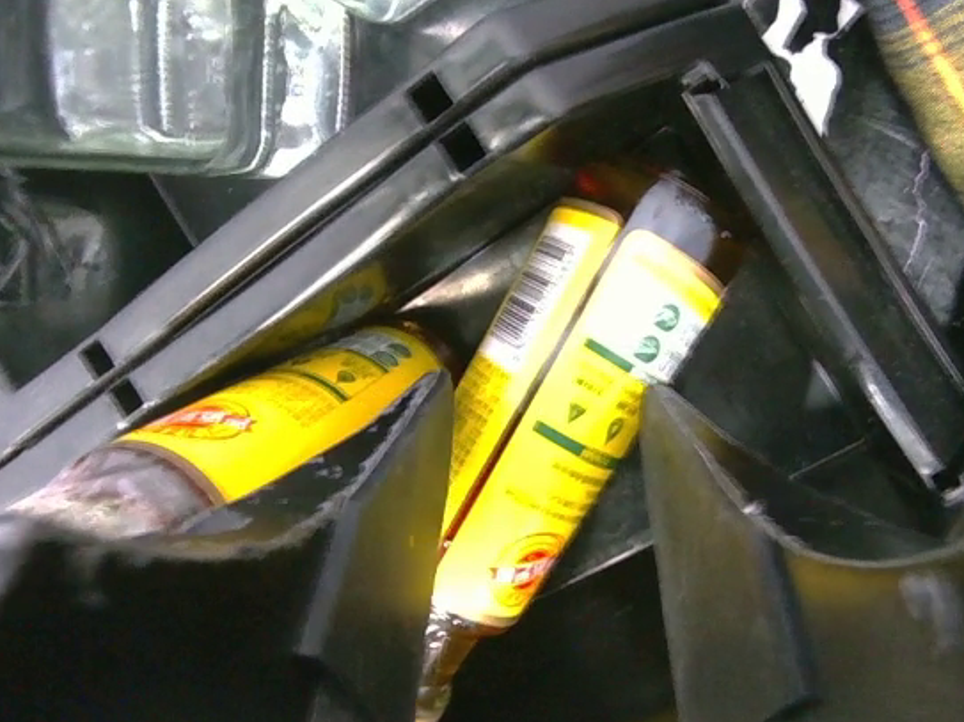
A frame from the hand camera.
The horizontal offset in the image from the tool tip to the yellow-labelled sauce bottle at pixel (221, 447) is 2.0 inches to the left.
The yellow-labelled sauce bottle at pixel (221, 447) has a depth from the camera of 4.3 inches.
